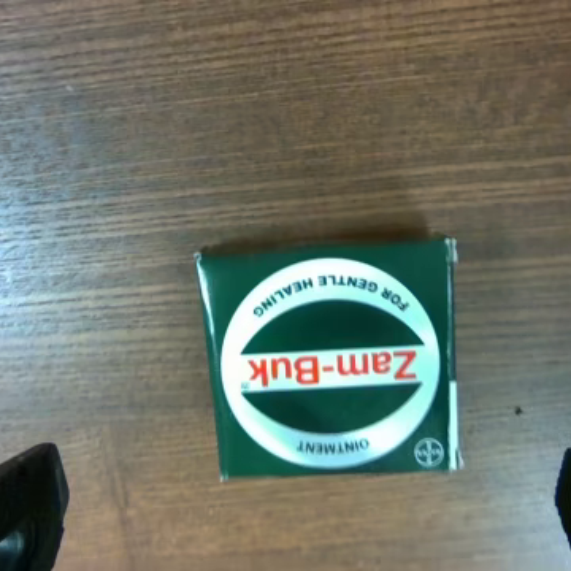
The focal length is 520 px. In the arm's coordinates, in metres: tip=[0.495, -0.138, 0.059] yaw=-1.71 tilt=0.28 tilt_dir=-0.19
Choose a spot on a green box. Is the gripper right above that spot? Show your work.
Green box: pixel (327, 316)
Where the gripper would land: (323, 398)
Offset right in the picture ≈ 0.001 m
Offset up in the picture ≈ 0.022 m
Picture right, in the arm's axes = (cos(yaw), sin(yaw)) = (cos(-1.71), sin(-1.71)) = (-0.139, -0.990)
Picture up, in the arm's axes = (-sin(yaw), cos(yaw)) = (0.990, -0.139)
Move = offset right × picture right + offset up × picture up = 0.001 × (-0.139, -0.990) + 0.022 × (0.990, -0.139) = (0.022, -0.004) m
New position = tip + move = (0.495, -0.138) + (0.022, -0.004) = (0.517, -0.142) m
Length of the move = √(0.022² + (-0.004)²) = 0.022 m
Lined up (within 0.02 m)? 0.022 ≥ 0.02, so no
